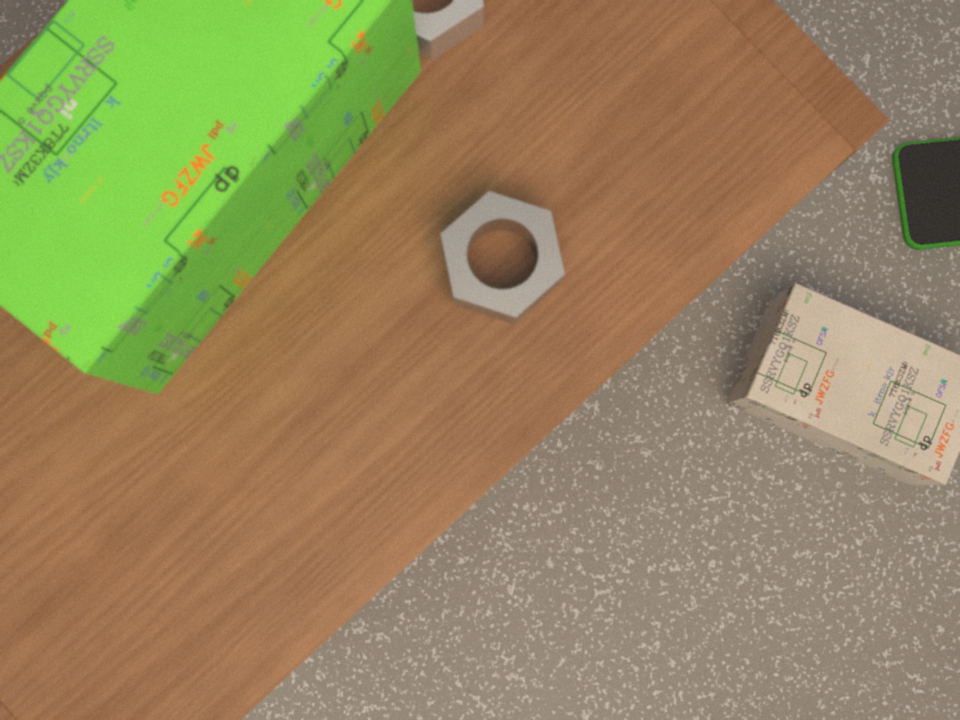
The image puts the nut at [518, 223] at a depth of 36.6cm.
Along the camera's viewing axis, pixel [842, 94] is 38.5cm out.
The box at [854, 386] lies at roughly 75.0cm from the camera.
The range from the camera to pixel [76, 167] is 30.9cm.
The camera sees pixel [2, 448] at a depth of 37.4cm.
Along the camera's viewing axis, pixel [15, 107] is 31.0cm out.
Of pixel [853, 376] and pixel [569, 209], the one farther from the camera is pixel [853, 376].
